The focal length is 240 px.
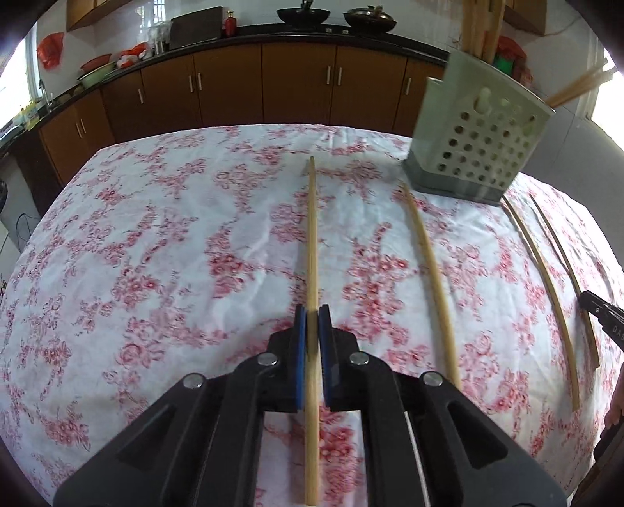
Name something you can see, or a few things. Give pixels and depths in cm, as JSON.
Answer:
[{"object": "long bamboo chopstick", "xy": [312, 234], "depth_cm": 16.3}, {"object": "pale green perforated holder", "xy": [476, 144], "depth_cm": 16.1}]

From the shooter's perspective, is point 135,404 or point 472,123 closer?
point 135,404

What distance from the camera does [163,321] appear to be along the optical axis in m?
0.12

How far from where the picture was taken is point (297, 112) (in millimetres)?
1157

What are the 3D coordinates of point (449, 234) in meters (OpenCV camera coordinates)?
(0.116, -0.017, 0.177)

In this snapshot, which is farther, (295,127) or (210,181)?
(295,127)

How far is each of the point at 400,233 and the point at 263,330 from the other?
120 millimetres

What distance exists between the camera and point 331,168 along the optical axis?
0.721 feet

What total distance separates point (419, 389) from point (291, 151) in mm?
237

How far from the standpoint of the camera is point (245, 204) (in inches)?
7.13

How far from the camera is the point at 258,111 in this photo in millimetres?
1140

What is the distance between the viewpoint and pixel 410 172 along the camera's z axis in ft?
0.72

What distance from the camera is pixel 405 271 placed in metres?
0.15

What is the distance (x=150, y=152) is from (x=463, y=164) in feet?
1.19

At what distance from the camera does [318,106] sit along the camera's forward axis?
1.13m

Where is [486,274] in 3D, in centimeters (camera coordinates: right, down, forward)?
(14.0, 1.6, 15.3)

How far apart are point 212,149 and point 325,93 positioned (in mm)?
1120

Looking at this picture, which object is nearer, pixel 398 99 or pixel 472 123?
pixel 472 123
